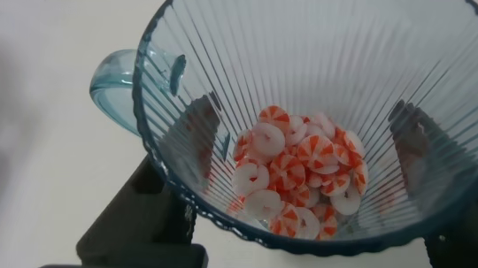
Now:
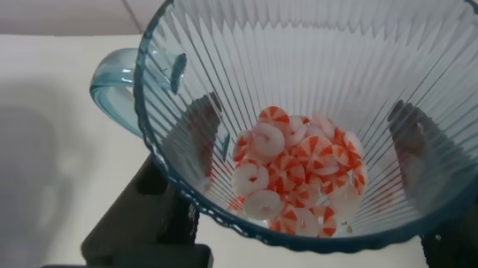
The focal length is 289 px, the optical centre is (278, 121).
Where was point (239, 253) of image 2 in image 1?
[212, 236]
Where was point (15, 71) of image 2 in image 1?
out of view
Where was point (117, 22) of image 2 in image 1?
out of view
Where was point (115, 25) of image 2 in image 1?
out of view
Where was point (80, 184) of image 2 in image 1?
[22, 159]
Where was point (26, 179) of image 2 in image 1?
out of view
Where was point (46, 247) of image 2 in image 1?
out of view
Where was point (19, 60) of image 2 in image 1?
out of view
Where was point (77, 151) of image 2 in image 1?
[20, 121]
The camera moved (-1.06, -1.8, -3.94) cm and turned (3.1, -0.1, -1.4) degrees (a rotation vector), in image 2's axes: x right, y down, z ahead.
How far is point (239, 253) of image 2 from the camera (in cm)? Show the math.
Match in image 1: (212, 236)
Lens distortion: small
Without the rotation = (212, 236) rotated by (-3.1, 0.1, 1.4) degrees = (208, 253)
Shift in x = 208 - 239 = -31 px
Pixels from centre = 208 - 278 = -70 px
Depth = (focal length · move right - pixels from centre · move ahead) / shift = (289 · (-1.06) - (-70) · (-3.94)) / (-31) = (-306.34 - 275.8) / (-31) = -582.14 / (-31) = 18.8 cm
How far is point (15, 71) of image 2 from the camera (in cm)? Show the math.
Match in image 1: out of view, so can't triangulate
Estimated depth ≈ 27.5 cm
